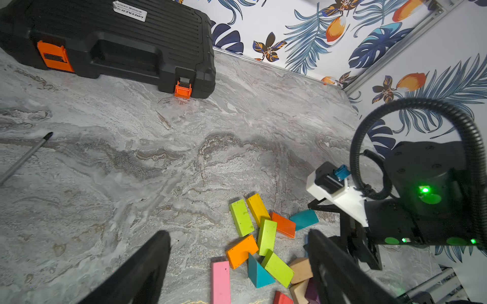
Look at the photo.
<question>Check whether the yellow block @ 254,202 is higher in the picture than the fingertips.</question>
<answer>Yes.</answer>
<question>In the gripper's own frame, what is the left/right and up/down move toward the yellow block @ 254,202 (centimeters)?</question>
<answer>Right 3.2 cm / down 18.4 cm.</answer>
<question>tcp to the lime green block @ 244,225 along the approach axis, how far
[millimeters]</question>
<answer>Roughly 171 mm.</answer>
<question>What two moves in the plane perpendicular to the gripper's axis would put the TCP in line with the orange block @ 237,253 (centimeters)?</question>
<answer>Left 0.4 cm / down 21.8 cm.</answer>
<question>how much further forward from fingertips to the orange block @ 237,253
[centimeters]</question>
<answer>Roughly 12.8 cm.</answer>
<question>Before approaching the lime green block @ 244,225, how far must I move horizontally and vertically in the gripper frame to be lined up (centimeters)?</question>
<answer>Right 0.9 cm / down 20.1 cm.</answer>
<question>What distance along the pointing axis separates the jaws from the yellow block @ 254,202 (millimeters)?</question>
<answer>Roughly 213 mm.</answer>
